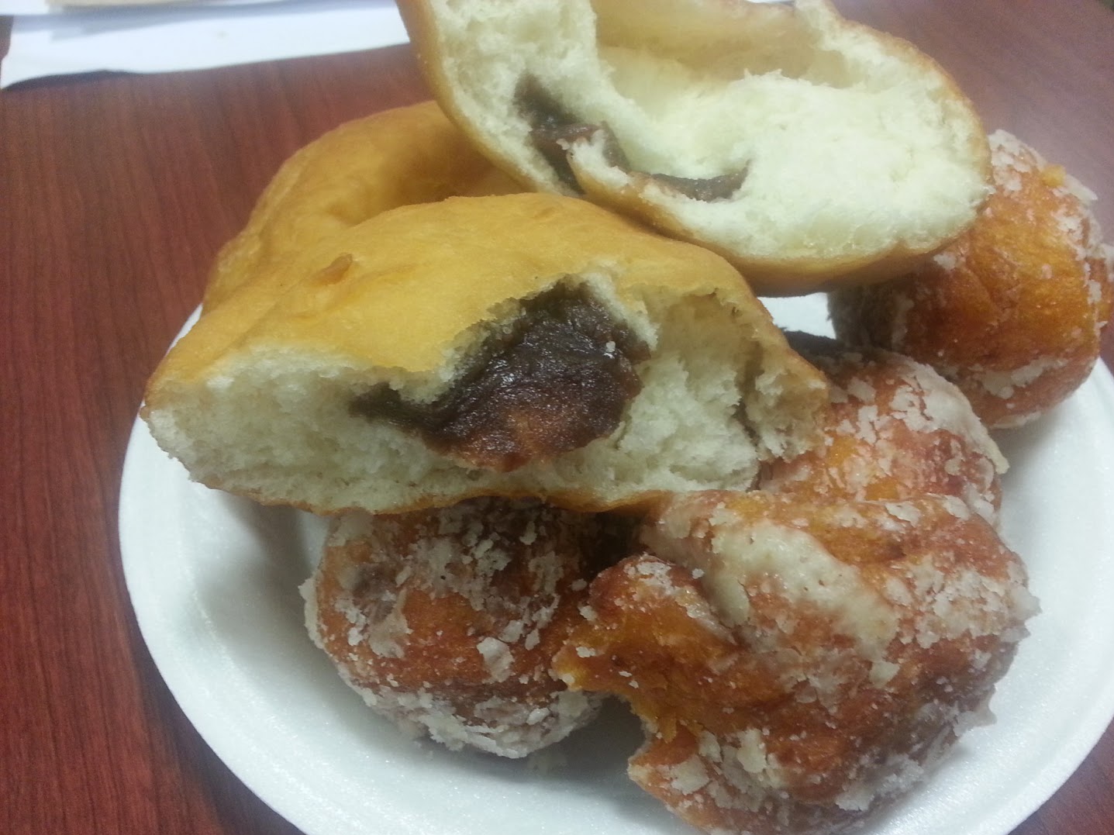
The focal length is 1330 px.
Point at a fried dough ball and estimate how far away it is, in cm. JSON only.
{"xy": [800, 655], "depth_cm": 22.1}
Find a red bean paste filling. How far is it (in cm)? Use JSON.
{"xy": [526, 388], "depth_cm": 22.9}
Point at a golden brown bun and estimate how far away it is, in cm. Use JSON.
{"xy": [456, 353], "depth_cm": 22.0}
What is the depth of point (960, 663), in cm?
22.7
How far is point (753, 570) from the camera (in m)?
0.223
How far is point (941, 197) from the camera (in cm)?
25.9
